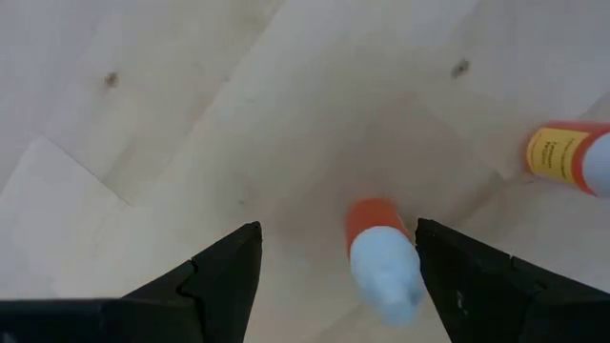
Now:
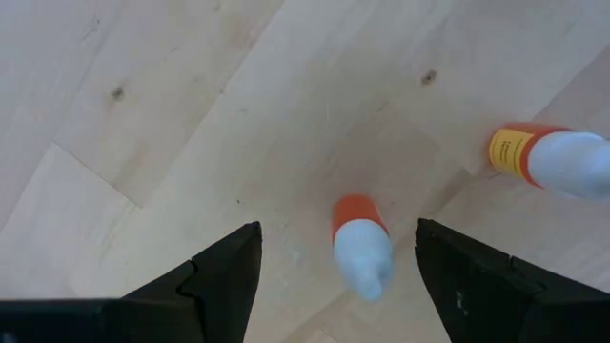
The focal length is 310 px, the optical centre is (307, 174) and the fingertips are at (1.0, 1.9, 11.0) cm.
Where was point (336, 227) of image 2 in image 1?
[352, 235]
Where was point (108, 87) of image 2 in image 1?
[101, 72]
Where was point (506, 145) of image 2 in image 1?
[551, 146]
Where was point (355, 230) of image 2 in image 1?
[377, 239]
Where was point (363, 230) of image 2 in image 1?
[387, 239]
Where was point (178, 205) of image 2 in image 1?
[173, 205]
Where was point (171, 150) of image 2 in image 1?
[167, 144]
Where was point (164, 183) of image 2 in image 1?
[158, 180]
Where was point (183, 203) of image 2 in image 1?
[178, 203]
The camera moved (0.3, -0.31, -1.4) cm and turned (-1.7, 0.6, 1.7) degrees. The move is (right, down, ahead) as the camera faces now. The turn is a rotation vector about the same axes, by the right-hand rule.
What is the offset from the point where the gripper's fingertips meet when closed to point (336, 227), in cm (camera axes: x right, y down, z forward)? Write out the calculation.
In image 1: (352, 235)
Lens distortion: small
Corrected for the turn = (352, 235) rotated by (1.7, -0.6, -1.7) degrees = (350, 224)
Parallax in x = 350 − 336 = 14 px
Pixels from centre = 350 − 307 = 43 px
Depth = (focal length × move right − pixels from centre × move ahead) ÷ parallax = (310 × 0.3 − 43 × (-1.4)) ÷ 14 = (93 − (-60.2)) ÷ 14 = 153.2 ÷ 14 = 10.9 cm
Right of the camera = (x − centre x) × depth ÷ focal length = (336 − 307) × 10.9 ÷ 310 = 1.0 cm
Down from the camera = (y − centre y) × depth ÷ focal length = (227 − 174) × 10.9 ÷ 310 = 1.9 cm
From the fingertips = (right, down, depth) − fingertips = (1.0, 1.9, 10.9) − (1.0, 1.9, 11.0) = (0.0, 0.0, -0.1) cm
Between the fingers? yes
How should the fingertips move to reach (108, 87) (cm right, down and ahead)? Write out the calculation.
In image 1: (101, 72)
Lens distortion: small
Corrected for the turn = (101, 72) rotated by (1.7, -0.6, -1.7) degrees = (91, 67)
Parallax in y = 67 − 87 = -20 px
Pixels from centre = 67 − 174 = -107 px
Depth = (focal length × move down − pixels from centre × move ahead) ÷ parallax = (310 × (-0.31) − (-107) × (-1.4)) ÷ (-20) = (-96.1 − 149.8) ÷ (-20) = -245.9 ÷ (-20) = 12.3 cm
Right of the camera = (x − centre x) × depth ÷ focal length = (108 − 307) × 12.3 ÷ 310 = -7.9 cm
Down from the camera = (y − centre y) × depth ÷ focal length = (87 − 174) × 12.3 ÷ 310 = -3.5 cm
From the fingertips = (right, down, depth) − fingertips = (-7.9, -3.5, 12.3) − (1.0, 1.9, 11.0) = (-8.9, -5.4, 1.3) cm
Between the fingers? no
